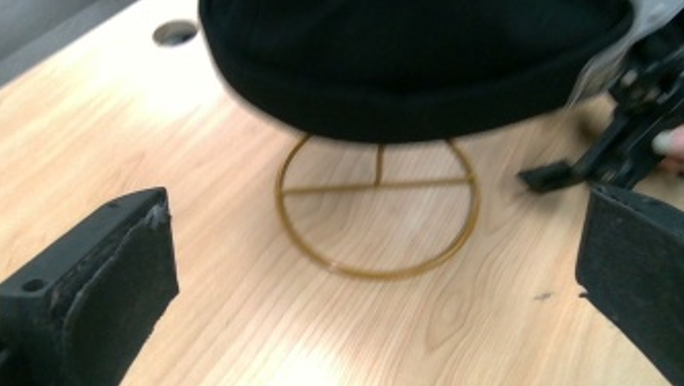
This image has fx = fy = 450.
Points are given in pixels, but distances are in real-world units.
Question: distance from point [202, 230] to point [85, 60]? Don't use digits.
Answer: twenty-six centimetres

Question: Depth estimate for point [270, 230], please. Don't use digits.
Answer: thirty-three centimetres

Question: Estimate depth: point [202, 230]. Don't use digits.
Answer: thirty-four centimetres

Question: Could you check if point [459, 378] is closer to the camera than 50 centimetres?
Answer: yep

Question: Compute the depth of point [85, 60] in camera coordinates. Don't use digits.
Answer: forty-five centimetres

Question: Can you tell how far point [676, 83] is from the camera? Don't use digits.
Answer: twenty-seven centimetres

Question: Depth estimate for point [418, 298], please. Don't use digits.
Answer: thirty centimetres

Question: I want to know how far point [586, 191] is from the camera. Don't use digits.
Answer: thirty-five centimetres

